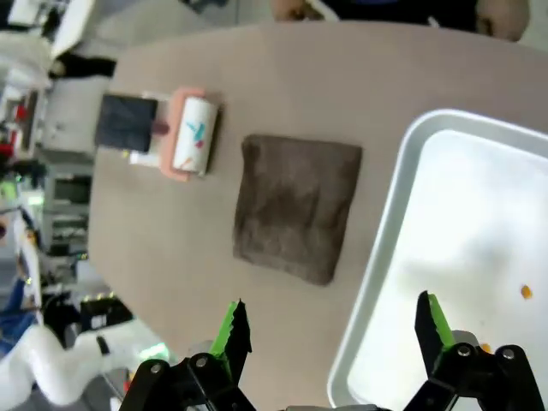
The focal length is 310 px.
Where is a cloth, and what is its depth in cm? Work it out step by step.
Position in the image: (295, 205)
Edge pixels: (281, 270), (303, 140)
Span in pixels = √((303 - 281)² + (270 - 140)²) = 132 px
Actual span ≈ 15.7 cm
Distance from the camera = focal length · actual span / span in pixels = 310 · 15.7 / 132 = 36.9 cm
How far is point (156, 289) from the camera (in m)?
0.570
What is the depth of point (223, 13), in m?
1.512
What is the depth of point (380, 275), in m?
0.305
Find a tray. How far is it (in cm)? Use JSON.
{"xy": [462, 215], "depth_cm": 26.3}
